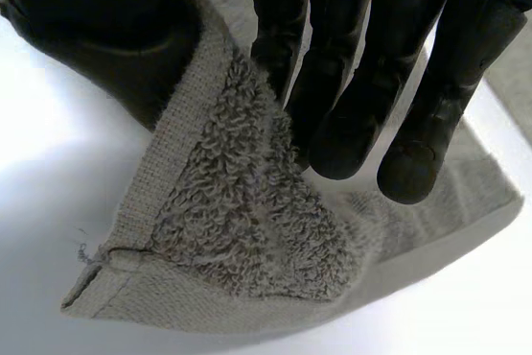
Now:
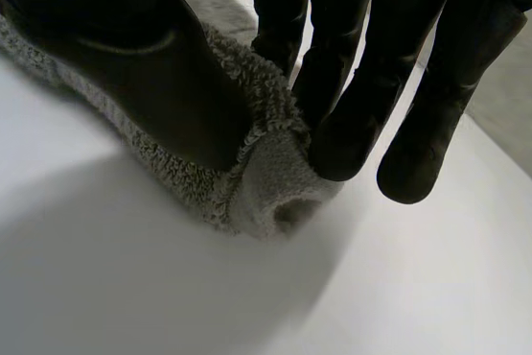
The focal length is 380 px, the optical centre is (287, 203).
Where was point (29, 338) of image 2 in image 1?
out of view
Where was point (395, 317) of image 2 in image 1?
out of view
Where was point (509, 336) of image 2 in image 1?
out of view
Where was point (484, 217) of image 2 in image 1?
out of view
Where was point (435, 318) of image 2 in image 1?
out of view
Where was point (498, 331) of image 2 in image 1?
out of view
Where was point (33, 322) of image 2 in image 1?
out of view
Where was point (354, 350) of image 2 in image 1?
out of view
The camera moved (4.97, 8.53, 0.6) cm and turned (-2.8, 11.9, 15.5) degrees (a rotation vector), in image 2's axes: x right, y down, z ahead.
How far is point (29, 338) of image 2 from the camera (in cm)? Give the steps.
Same point in image 1: out of view, so can't triangulate
Depth by eye ≈ 9.8 cm
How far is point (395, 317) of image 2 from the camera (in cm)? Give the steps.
Same point in image 1: out of view, so can't triangulate
Depth by eye ≈ 18.0 cm
